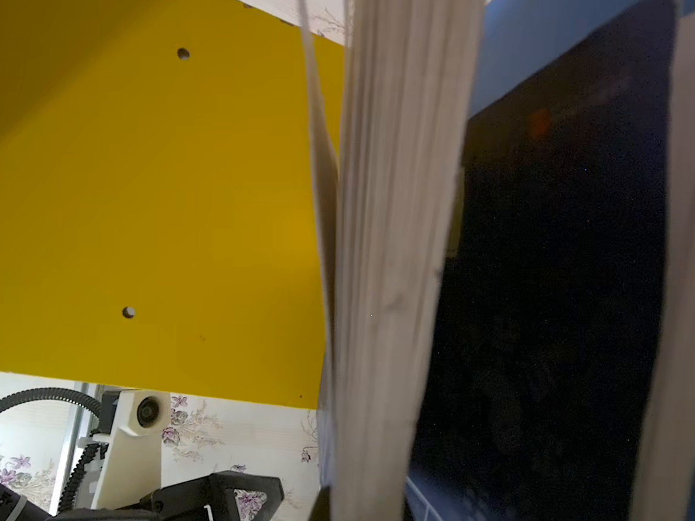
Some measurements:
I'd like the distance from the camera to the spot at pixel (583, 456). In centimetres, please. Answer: 8.0 cm.
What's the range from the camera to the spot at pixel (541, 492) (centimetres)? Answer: 8.8 cm.
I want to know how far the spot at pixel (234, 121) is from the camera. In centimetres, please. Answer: 22.3 cm.
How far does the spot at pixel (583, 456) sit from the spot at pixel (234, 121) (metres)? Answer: 0.210 m.
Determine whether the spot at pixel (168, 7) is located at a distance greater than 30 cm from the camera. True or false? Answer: False.
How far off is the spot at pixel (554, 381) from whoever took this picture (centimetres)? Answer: 9.0 cm.
